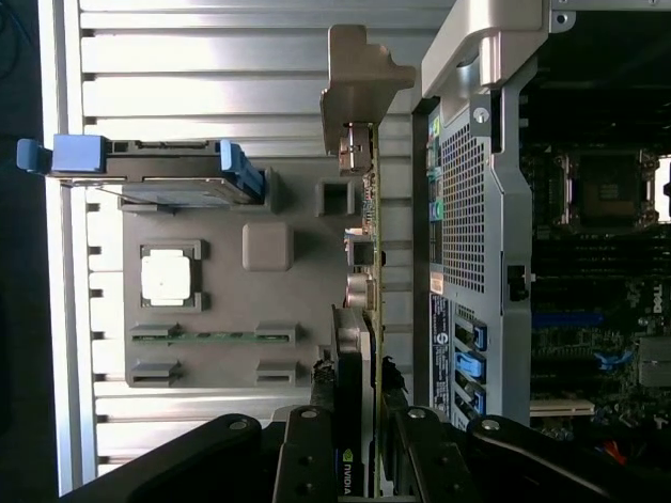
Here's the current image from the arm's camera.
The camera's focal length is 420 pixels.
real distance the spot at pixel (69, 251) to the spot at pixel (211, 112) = 185 mm
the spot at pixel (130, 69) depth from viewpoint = 387 mm
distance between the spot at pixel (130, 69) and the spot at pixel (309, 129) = 174 mm
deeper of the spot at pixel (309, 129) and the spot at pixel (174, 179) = the spot at pixel (309, 129)
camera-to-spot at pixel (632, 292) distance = 385 mm
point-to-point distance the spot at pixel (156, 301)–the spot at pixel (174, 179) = 171 mm
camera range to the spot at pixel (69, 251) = 389 mm
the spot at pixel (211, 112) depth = 389 mm
